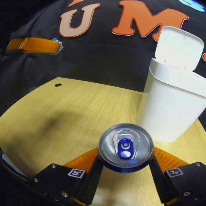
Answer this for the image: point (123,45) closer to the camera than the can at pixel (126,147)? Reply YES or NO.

NO

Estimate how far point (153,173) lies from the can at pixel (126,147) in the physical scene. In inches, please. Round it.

2in

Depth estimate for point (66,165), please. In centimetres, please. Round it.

9cm

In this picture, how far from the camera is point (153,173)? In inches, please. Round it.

3in

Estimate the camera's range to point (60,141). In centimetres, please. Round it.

29cm

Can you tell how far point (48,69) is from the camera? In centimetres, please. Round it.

66cm

